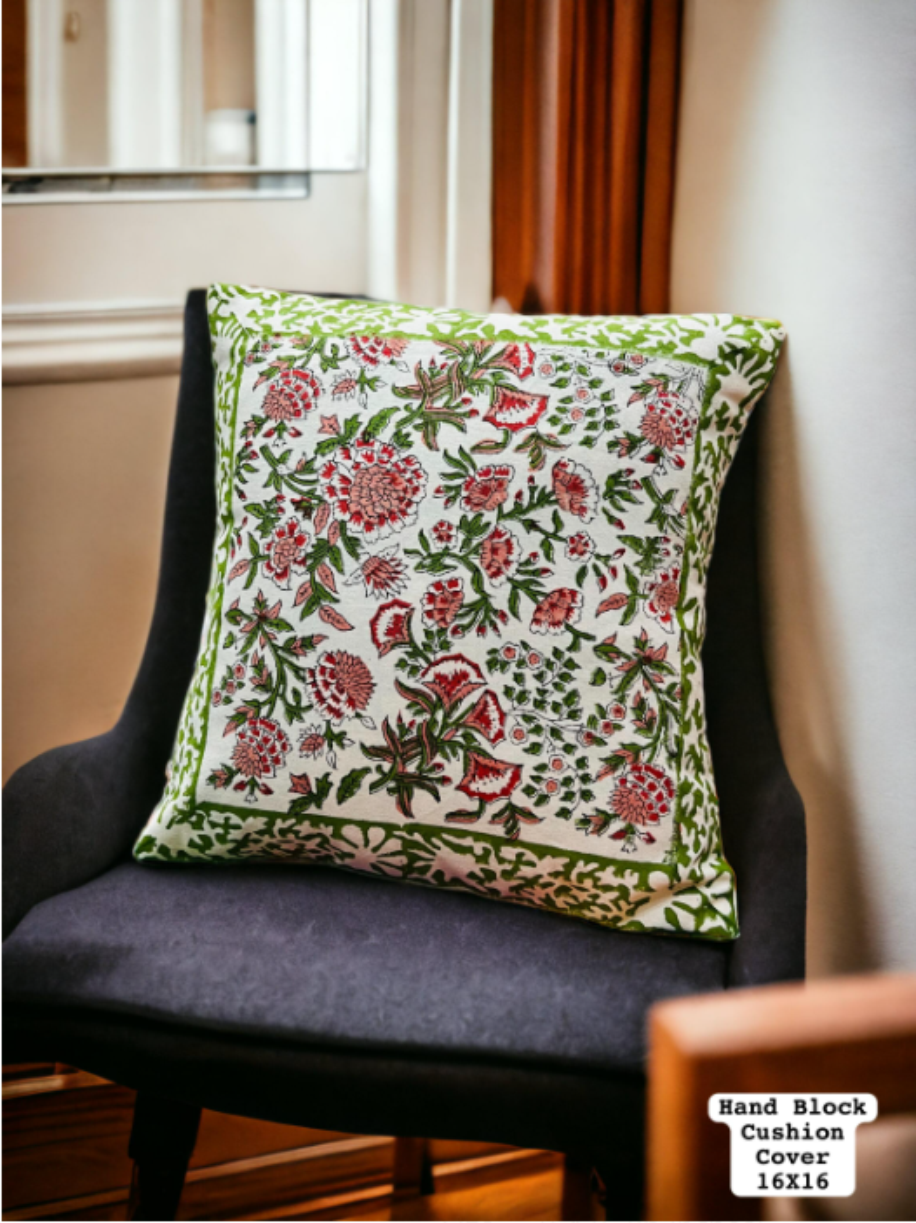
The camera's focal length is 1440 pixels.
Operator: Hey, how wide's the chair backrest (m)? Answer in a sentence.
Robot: The width across the chair backrest works out to 0.520 metres.
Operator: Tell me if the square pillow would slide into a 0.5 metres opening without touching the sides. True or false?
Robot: true
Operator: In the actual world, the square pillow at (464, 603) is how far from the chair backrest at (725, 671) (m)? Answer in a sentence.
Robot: The Euclidean distance from the square pillow at (464, 603) to the chair backrest at (725, 671) measures 0.240 metres.
